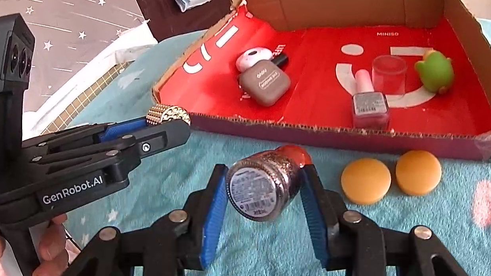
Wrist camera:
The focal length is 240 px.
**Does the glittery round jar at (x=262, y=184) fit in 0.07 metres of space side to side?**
Yep.

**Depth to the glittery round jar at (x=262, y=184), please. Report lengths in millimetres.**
~100 millimetres.

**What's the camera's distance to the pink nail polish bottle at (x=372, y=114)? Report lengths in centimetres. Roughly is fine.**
~20 centimetres.

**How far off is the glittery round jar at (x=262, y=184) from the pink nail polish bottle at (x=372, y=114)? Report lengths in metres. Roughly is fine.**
~0.14 metres.

